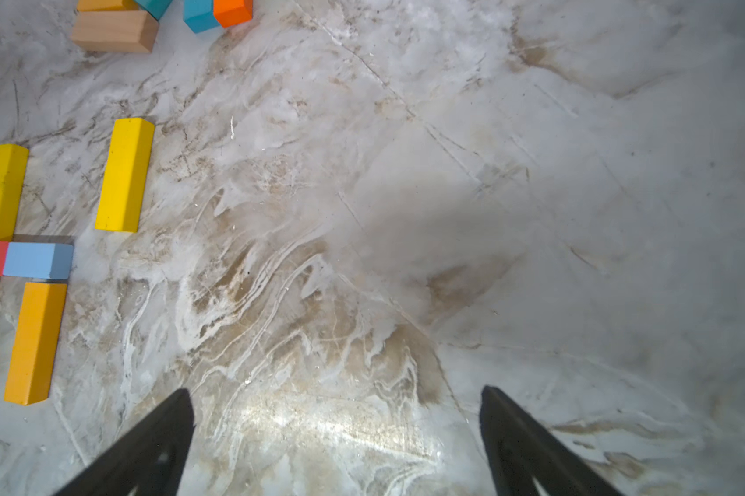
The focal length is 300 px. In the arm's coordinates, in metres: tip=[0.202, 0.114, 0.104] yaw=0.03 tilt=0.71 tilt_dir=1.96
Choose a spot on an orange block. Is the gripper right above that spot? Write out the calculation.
Orange block: pixel (34, 343)
Going straight down, the gripper lands at: (383, 353)
Gap right in the picture ≈ -0.281 m
Gap up in the picture ≈ -0.005 m, ignoring height (the point only appears above the landing spot because of the viewpoint)
Picture right, in the arm's axes = (cos(yaw), sin(yaw)) = (cos(0.03), sin(0.03)) = (1.000, 0.030)
Picture up, in the arm's axes = (-sin(yaw), cos(yaw)) = (-0.030, 1.000)
Move = gap right × picture right + gap up × picture up = -0.281 × (1.000, 0.030) + (-0.005) × (-0.030, 1.000) = (-0.281, -0.013) m
New position = tip + move = (0.202, 0.114) + (-0.281, -0.013) = (-0.079, 0.101) m
Distance to move = √((-0.281)² + (-0.013)²) = 0.281 m
Lined up (within 0.02 m)? 0.281 ≥ 0.02, so no
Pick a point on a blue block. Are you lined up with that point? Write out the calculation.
Blue block: pixel (38, 261)
Going straight down, the gripper lands at: (383, 353)
Gap right in the picture ≈ -0.289 m
Gap up in the picture ≈ 0.058 m
Picture right, in the arm's axes = (cos(yaw), sin(yaw)) = (cos(0.03), sin(0.03)) = (1.000, 0.030)
Picture up, in the arm's axes = (-sin(yaw), cos(yaw)) = (-0.030, 1.000)
Move = gap right × picture right + gap up × picture up = -0.289 × (1.000, 0.030) + 0.058 × (-0.030, 1.000) = (-0.291, 0.049) m
New position = tip + move = (0.202, 0.114) + (-0.291, 0.049) = (-0.089, 0.163) m
Distance to move = √((-0.291)² + 0.049²) = 0.295 m
Lined up (within 0.02 m)? 0.295 ≥ 0.02, so no
